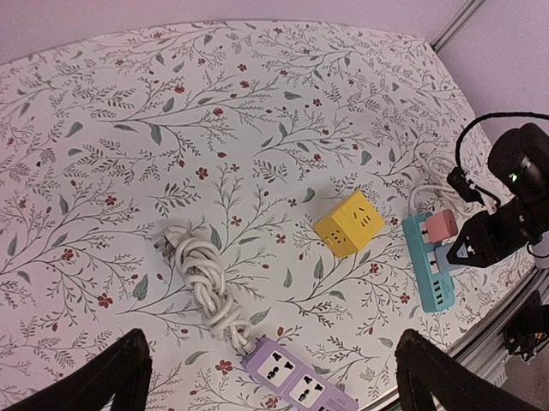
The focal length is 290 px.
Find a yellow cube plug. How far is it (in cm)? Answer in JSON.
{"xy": [352, 224], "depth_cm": 34.7}
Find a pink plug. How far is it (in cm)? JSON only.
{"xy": [441, 226], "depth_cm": 38.5}
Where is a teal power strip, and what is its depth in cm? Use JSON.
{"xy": [435, 284], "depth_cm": 39.1}
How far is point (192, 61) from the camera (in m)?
0.446
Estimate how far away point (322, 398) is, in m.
0.292
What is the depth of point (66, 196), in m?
0.323
